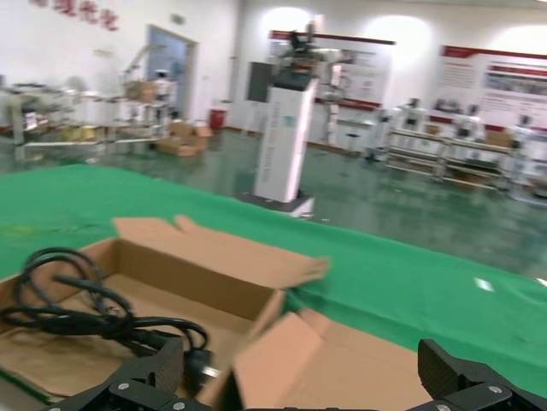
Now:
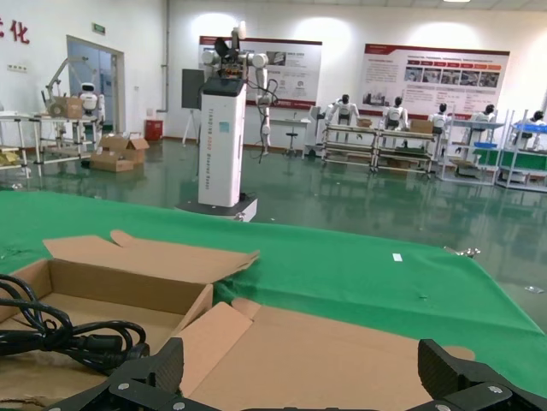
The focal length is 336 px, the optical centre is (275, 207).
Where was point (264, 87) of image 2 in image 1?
[333, 84]
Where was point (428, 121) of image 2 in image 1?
[505, 133]
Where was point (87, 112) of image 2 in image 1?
[159, 98]
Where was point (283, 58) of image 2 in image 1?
[352, 57]
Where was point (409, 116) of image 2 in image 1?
[485, 126]
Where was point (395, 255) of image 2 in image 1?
[482, 282]
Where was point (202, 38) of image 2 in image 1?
[273, 32]
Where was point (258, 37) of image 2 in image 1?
[329, 33]
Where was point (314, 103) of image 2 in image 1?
[379, 105]
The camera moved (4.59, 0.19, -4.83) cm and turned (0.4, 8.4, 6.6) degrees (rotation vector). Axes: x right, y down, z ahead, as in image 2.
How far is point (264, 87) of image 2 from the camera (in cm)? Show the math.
In image 1: (333, 84)
Lens distortion: small
With the camera's turn undone = (333, 84) rotated by (-0.4, -8.4, -6.6) degrees = (269, 85)
Parallax in x = 269 - 264 = 5 px, too small to triangulate
Depth by eye ≈ 263.7 cm
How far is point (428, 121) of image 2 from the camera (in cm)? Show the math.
In image 1: (505, 133)
Lens distortion: small
With the camera's turn undone = (505, 133) rotated by (-0.4, -8.4, -6.6) degrees = (430, 120)
Parallax in x = 430 - 428 = 2 px, too small to triangulate
Depth by eye ≈ 589.4 cm
